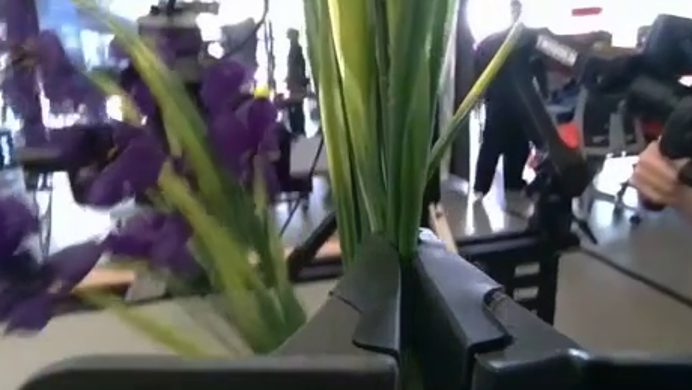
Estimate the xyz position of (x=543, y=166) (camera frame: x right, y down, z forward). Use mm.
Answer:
(319, -46, 777)

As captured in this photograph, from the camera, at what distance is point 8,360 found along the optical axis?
1.866 feet

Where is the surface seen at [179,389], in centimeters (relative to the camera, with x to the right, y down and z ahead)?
(-1.2, 1.4, 3.5)

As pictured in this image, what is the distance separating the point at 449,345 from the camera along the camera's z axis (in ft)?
0.227

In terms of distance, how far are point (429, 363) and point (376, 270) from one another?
0.68 inches

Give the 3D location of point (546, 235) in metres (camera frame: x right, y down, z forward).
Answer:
(0.330, 0.066, 0.795)

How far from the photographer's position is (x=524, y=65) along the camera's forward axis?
2.499 ft

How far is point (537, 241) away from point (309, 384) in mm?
815

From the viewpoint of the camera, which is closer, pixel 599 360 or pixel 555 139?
pixel 599 360

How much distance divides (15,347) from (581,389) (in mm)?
717

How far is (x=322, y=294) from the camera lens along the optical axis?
28.05 inches

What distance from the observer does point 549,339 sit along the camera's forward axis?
0.061 metres

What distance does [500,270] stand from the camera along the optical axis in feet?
2.534

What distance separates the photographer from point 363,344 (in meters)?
0.061

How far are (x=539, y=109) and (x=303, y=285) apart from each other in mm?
460

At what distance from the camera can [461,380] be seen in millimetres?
65

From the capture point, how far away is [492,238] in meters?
0.807

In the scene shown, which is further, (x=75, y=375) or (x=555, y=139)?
(x=555, y=139)

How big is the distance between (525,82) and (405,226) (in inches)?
29.03
